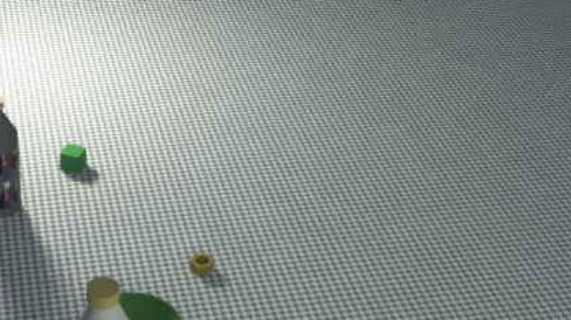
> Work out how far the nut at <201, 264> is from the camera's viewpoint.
1.64 m
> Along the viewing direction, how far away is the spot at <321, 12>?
2.42 m
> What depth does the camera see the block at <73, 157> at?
1.82 m
